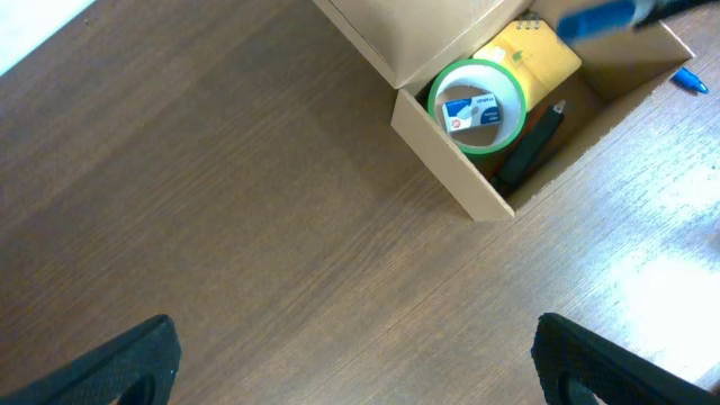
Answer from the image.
If I want the fingers aimed exactly at the tape roll at pixel (478, 73), how do I shift them without going forward (metres)? Answer: 0.114 right, then 0.030 up
Give the straight-line distance between the box at pixel (411, 35) and the tool tip. Measure in metres. Answer: 0.257
tcp to the tape roll at pixel (478, 73) along the approach axis, how far
Measure in metres. Answer: 0.301
